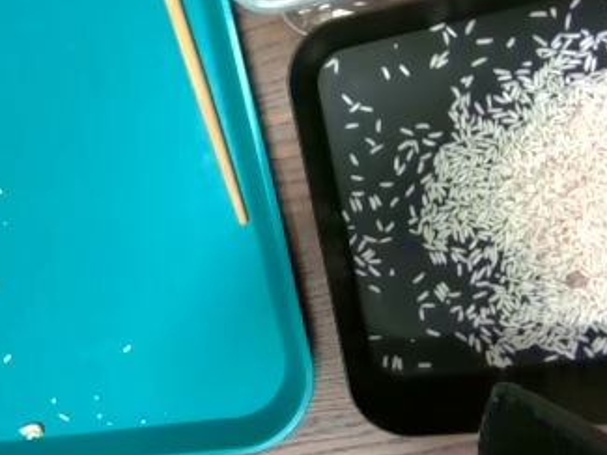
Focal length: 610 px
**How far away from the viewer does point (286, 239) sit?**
12.2 inches

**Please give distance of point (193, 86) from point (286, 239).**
3.5 inches

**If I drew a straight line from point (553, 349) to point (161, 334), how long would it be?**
7.5 inches

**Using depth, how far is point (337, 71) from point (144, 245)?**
5.2 inches

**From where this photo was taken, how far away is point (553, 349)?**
12.1 inches

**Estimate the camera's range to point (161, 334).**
12.9 inches

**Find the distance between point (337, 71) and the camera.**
11.5 inches

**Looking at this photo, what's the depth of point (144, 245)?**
12.5 inches

